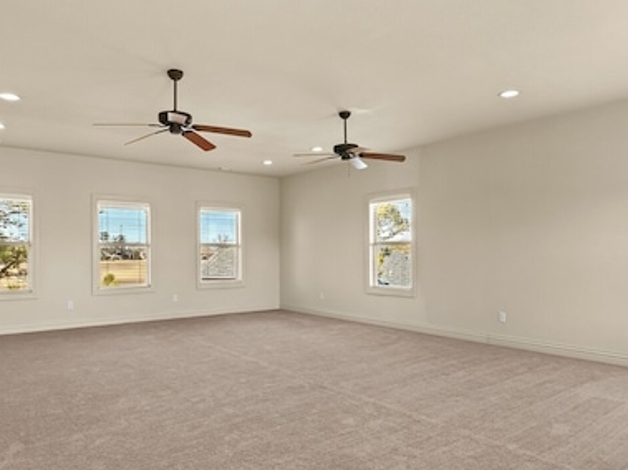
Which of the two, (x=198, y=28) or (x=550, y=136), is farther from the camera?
(x=550, y=136)

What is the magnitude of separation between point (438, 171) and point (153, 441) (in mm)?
5318

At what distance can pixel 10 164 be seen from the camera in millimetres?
6755

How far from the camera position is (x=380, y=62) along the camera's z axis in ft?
13.1

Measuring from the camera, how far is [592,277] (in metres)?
5.14

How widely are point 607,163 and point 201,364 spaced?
473cm

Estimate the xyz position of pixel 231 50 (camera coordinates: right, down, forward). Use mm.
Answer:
(-642, -1399, 3704)

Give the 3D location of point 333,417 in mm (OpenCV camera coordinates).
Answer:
(137, 1301, 3231)

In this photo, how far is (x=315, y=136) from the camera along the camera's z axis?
6.41 metres

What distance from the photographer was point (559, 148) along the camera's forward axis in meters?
5.49

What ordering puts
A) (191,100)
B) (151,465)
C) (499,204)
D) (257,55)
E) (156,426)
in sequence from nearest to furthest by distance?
(151,465)
(156,426)
(257,55)
(191,100)
(499,204)

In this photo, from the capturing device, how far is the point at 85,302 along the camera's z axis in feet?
24.0

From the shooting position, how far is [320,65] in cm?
402

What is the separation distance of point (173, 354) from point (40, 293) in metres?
3.07

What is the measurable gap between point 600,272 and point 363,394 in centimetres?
307

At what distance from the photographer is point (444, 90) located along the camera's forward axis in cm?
469

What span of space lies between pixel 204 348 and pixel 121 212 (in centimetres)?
338

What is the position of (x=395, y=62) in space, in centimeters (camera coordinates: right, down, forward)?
(65, -139, 399)

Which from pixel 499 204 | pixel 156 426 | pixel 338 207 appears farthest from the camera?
pixel 338 207

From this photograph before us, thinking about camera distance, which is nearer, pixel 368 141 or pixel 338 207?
pixel 368 141

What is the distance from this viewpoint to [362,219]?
7916mm

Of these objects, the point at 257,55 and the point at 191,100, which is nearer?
the point at 257,55

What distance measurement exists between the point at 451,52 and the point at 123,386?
3864 millimetres
